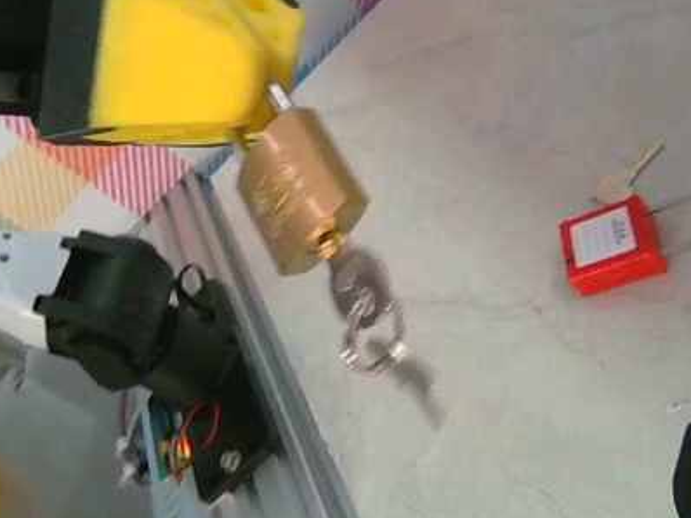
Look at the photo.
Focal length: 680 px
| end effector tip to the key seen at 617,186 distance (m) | 0.34 |
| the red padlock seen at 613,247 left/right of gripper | right |
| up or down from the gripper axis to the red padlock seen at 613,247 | down |
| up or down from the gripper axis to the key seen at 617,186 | down |
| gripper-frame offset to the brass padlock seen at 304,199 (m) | left: 0.01, then up: 0.02, then forward: 0.05 |
